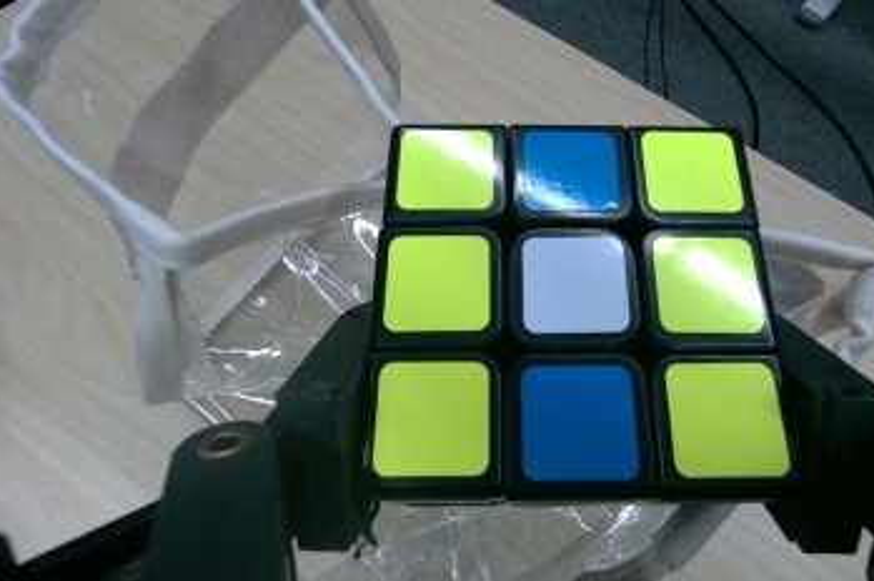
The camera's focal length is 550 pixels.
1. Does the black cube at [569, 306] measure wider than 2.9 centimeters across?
Yep.
